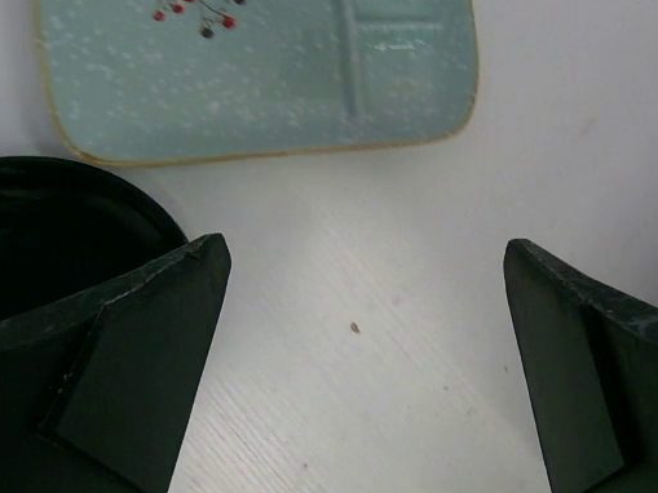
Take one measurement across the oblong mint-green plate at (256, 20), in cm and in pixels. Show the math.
Real size ≈ 22.8 cm
Edge pixels: (35, 22), (473, 22)
Apparent size = 473 - 35 = 438 px
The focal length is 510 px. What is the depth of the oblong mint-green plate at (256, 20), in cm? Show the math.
Distance from the camera = focal length · real size / apparent size = 510 · 22.8 / 438 = 26.5 cm
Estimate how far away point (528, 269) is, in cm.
12.6
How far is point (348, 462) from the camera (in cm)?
28.9
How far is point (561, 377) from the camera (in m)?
0.10
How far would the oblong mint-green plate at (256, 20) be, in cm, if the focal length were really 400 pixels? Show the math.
Distance from the camera = focal length · real size / apparent size = 400 · 22.8 / 438 = 20.8 cm
